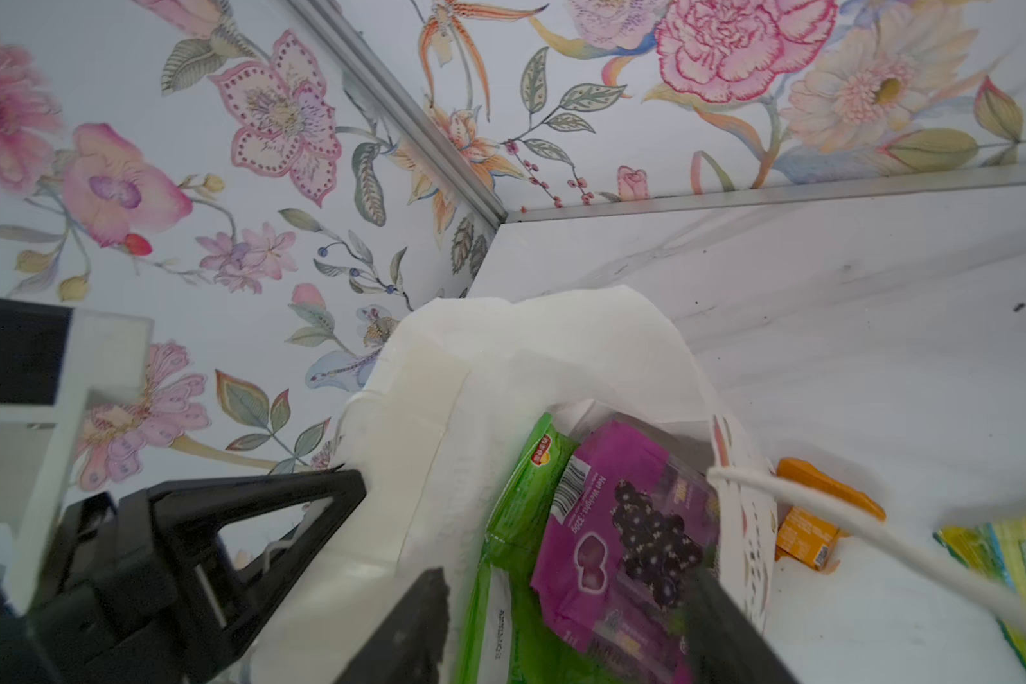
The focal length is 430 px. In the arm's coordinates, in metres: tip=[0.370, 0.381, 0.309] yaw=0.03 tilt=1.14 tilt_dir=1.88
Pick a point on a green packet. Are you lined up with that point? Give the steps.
Green packet: at (527, 501)
Going straight down, the gripper lands at: (777, 645)
Gap right in the picture ≈ -0.106 m
Gap up in the picture ≈ 0.068 m
Picture right, in the arm's axes = (cos(yaw), sin(yaw)) = (cos(0.03), sin(0.03)) = (1.000, 0.030)
Picture up, in the arm's axes = (-sin(yaw), cos(yaw)) = (-0.030, 1.000)
Move = gap right × picture right + gap up × picture up = -0.106 × (1.000, 0.030) + 0.068 × (-0.030, 1.000) = (-0.108, 0.065) m
Goal = tip + move = (0.370, 0.381) + (-0.108, 0.065) = (0.262, 0.446) m
Length of the move = √((-0.108)² + 0.065²) = 0.126 m
Lined up (within 0.02 m)? 0.126 ≥ 0.02, so no
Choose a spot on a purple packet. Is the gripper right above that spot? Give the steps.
Purple packet: at (622, 550)
Going straight down, the gripper lands at: (777, 645)
Gap right in the picture ≈ -0.063 m
Gap up in the picture ≈ 0.045 m
Picture right, in the arm's axes = (cos(yaw), sin(yaw)) = (cos(0.03), sin(0.03)) = (1.000, 0.030)
Picture up, in the arm's axes = (-sin(yaw), cos(yaw)) = (-0.030, 1.000)
Move = gap right × picture right + gap up × picture up = -0.063 × (1.000, 0.030) + 0.045 × (-0.030, 1.000) = (-0.064, 0.043) m
Goal = tip + move = (0.370, 0.381) + (-0.064, 0.043) = (0.306, 0.424) m
Length of the move = √((-0.064)² + 0.043²) = 0.077 m
Lined up (within 0.02 m)? 0.077 ≥ 0.02, so no
